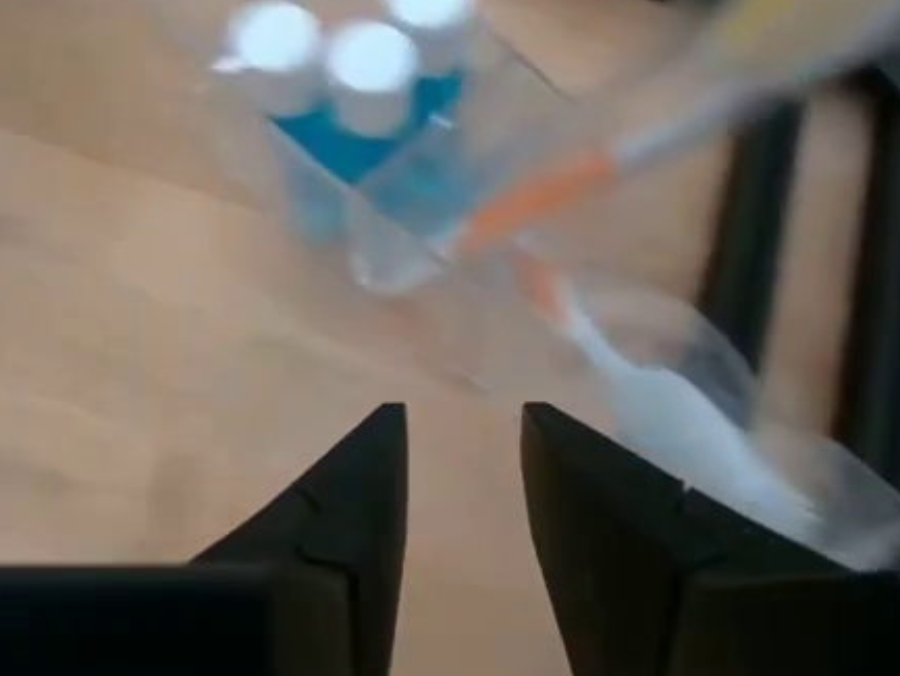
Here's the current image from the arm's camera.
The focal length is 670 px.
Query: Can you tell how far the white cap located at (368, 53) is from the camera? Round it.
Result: About 18 centimeters.
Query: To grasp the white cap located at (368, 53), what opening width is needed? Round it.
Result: About 2 centimeters.
